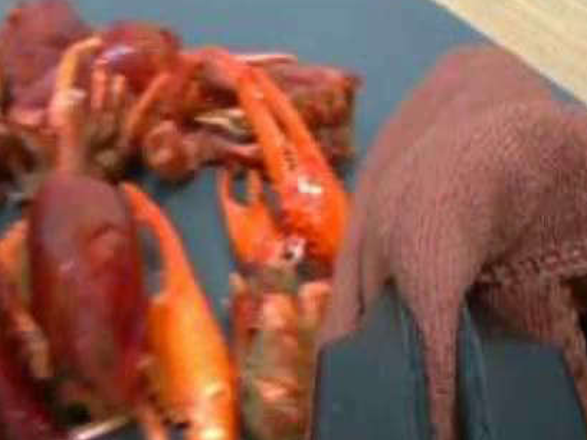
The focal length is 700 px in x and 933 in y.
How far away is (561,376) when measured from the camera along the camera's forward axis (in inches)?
3.83

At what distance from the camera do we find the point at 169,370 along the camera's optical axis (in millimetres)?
146

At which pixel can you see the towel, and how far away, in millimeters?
(541, 212), 132 millimeters

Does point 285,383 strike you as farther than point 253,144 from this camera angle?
No

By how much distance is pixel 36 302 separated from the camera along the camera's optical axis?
15.2cm

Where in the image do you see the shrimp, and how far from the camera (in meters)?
(66, 269), 0.149 meters

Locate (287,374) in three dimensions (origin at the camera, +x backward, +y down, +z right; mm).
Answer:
(-152, 25, -1)

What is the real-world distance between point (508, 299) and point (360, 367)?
45 millimetres

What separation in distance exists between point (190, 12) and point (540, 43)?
0.542ft

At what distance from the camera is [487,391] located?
0.10m

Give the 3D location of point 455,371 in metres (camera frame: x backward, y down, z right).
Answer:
(-0.108, 0.018, 0.025)

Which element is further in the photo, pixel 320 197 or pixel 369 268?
pixel 320 197

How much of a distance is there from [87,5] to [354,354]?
229mm

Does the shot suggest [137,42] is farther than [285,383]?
Yes

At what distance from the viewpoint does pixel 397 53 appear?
30.5cm

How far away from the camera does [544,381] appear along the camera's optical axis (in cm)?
9.6

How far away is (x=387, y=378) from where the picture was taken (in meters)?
0.10

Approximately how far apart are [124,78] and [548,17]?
244mm

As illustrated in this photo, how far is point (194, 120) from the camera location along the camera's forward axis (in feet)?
0.73
